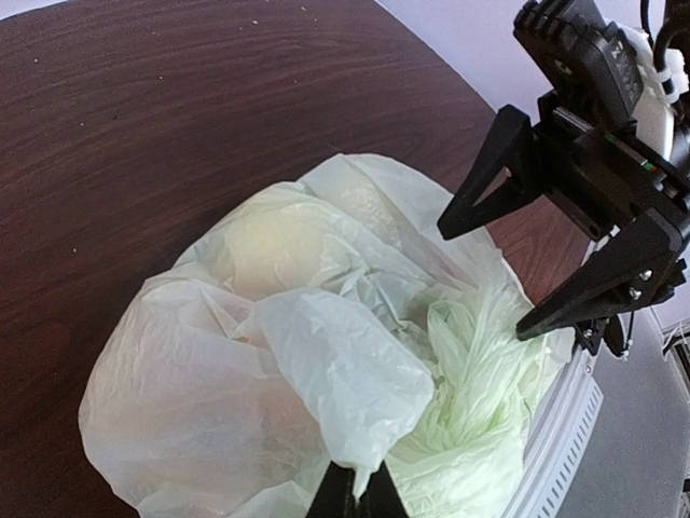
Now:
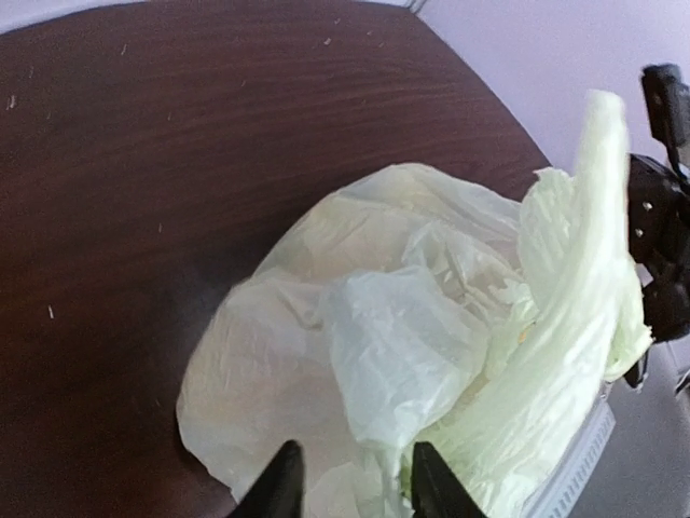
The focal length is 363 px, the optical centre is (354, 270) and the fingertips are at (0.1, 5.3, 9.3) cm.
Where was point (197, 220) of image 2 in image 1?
[115, 233]
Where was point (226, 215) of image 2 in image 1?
[145, 224]
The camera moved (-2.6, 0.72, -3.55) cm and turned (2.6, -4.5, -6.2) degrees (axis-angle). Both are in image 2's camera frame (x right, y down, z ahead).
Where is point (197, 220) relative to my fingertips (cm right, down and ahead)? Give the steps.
Same point in image 1: (115, 233)
Lens distortion: too large to triangulate
Depth by eye ≈ 26.8 cm
Right of the camera ≈ -12.4 cm
Down from the camera ≈ -3.9 cm
Offset = (right, down, depth) - fingertips = (-12.4, -3.9, 26.8) - (0.1, 5.3, 9.3) = (-12.5, -9.2, 17.5) cm
Is that point where the fingertips would close? no
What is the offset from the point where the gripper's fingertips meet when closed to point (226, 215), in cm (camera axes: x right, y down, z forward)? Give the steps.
Same point in image 1: (145, 224)
Lens distortion: too large to triangulate
Depth by eye ≈ 28.1 cm
Right of the camera ≈ -10.3 cm
Down from the camera ≈ -4.4 cm
Offset = (right, down, depth) - fingertips = (-10.3, -4.4, 28.1) - (0.1, 5.3, 9.3) = (-10.4, -9.7, 18.8) cm
Is that point where the fingertips would close? no
